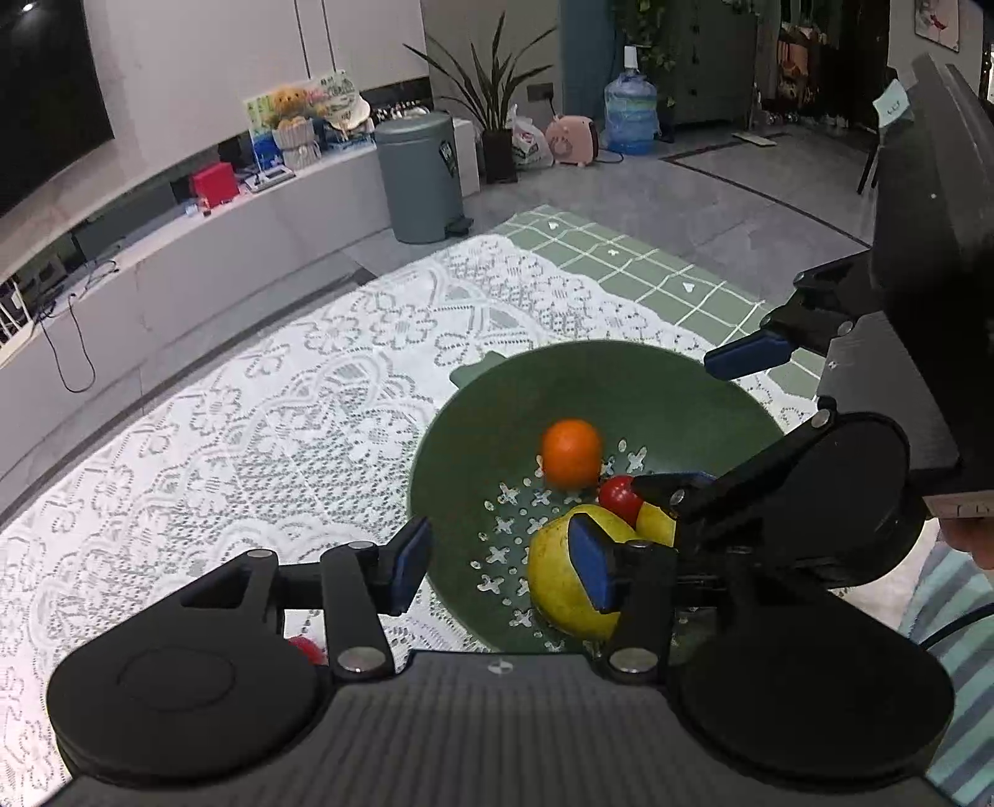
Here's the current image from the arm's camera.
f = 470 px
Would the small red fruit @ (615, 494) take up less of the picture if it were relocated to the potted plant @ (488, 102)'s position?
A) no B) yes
B
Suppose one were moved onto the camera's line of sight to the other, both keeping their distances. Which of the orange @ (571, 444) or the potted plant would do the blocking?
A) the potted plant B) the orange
B
